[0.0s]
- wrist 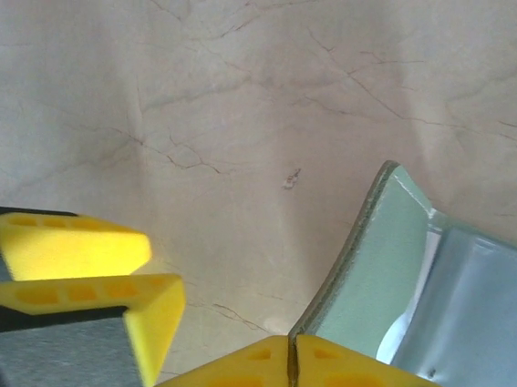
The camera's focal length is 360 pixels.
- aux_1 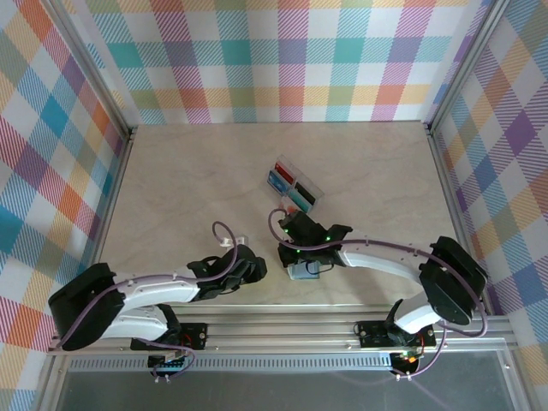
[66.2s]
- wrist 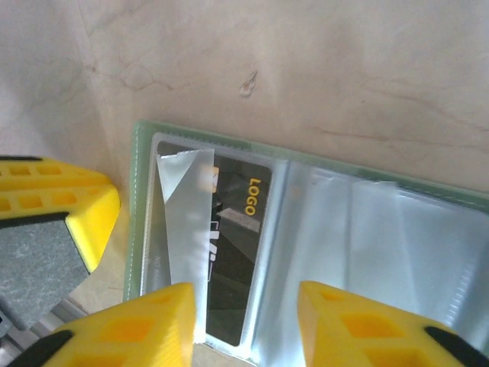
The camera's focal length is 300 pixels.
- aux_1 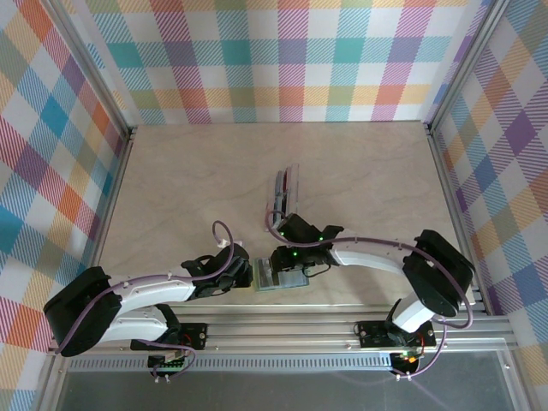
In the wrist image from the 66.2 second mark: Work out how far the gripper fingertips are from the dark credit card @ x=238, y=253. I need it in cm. 3.5cm
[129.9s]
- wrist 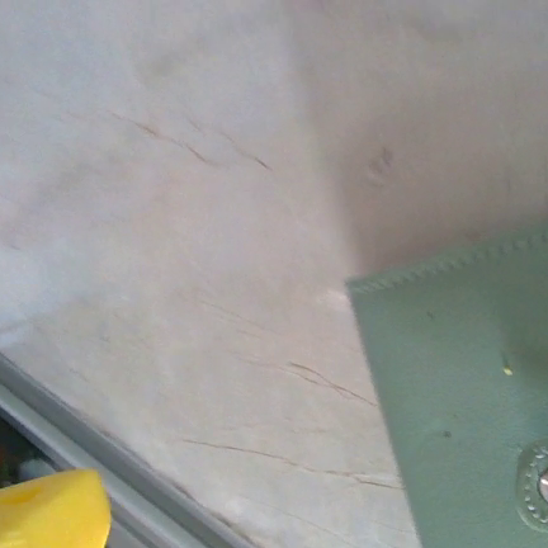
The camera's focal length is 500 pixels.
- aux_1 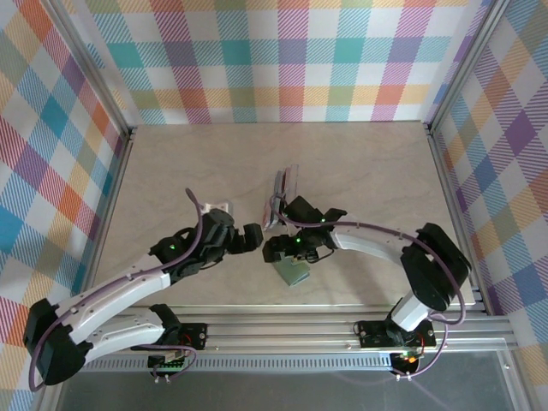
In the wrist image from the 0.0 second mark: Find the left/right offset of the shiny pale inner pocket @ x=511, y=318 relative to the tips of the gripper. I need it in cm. right 7.7cm
